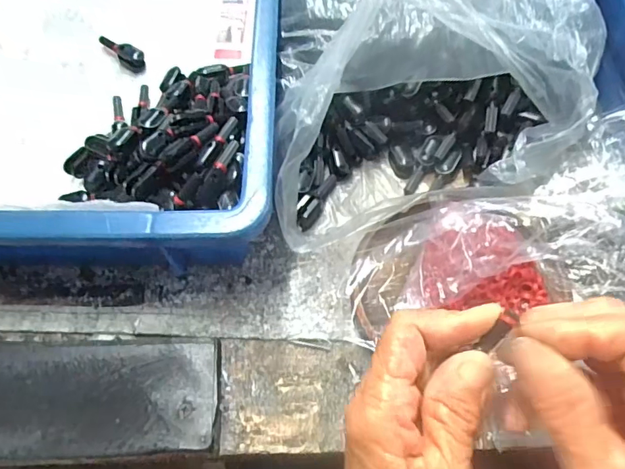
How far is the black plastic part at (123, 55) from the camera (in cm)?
36.2
